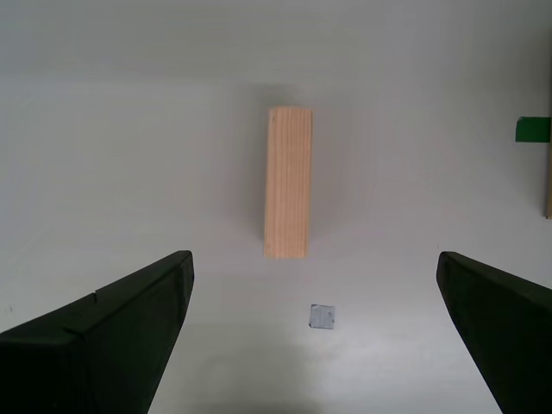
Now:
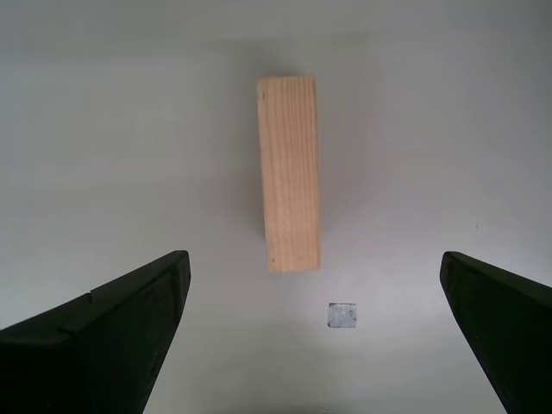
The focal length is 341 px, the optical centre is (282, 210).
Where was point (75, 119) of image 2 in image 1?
[119, 130]
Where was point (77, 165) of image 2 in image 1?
[113, 166]
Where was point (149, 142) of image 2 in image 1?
[175, 153]
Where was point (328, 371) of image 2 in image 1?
[306, 370]
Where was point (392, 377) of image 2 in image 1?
[364, 380]
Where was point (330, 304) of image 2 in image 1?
[312, 306]
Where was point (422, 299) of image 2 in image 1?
[392, 307]
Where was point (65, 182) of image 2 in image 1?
[101, 179]
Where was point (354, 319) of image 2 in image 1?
[333, 321]
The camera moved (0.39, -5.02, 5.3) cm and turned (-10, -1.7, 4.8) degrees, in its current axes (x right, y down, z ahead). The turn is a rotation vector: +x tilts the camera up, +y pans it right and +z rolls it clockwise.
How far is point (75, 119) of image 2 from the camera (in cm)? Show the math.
Match in image 1: (119, 130)
Lens distortion: small
With the camera's turn undone = (119, 130) rotated by (10, 1.7, -4.8) degrees = (114, 80)
Shift in x = 114 − 75 = 39 px
Pixels from centre = 114 − 282 = -168 px
Depth = (focal length × move right − pixels from centre × move ahead) / shift = (341 × 0.39 − (-168) × 5.3) / 39 = (132.99 − (-890.4)) / 39 = 1023.39 / 39 = 26.2 cm
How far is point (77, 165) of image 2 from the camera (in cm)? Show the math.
Match in image 1: (113, 166)
Lens distortion: small
With the camera's turn undone = (113, 166) rotated by (10, 1.7, -4.8) degrees = (114, 119)
Shift in y = 119 − 165 = -46 px
Pixels from centre = 119 − 210 = -91 px
Depth = (focal length × move down − pixels from centre × move ahead) / shift = (341 × (-5.02) − (-91) × 5.3) / (-46) = (-1711.82 − (-482.3)) / (-46) = -1229.52 / (-46) = 26.7 cm
